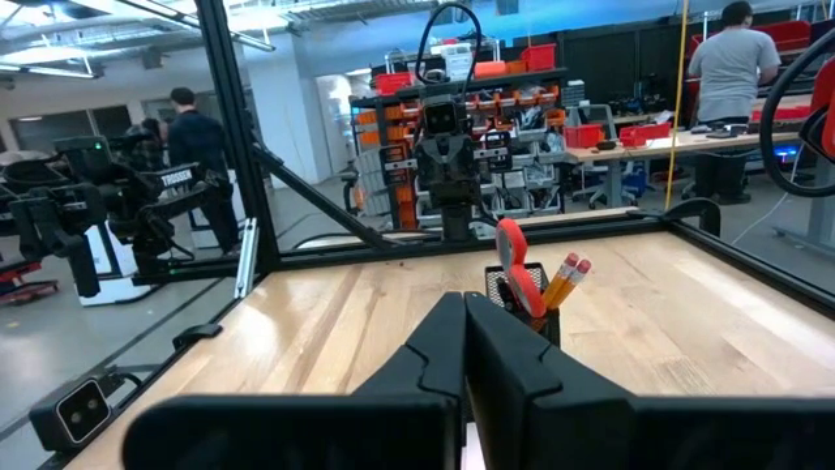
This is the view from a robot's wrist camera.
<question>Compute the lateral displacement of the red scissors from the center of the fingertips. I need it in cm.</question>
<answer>5.2 cm to the right, more or less.</answer>
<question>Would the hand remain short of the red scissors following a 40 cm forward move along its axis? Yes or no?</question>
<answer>No.</answer>
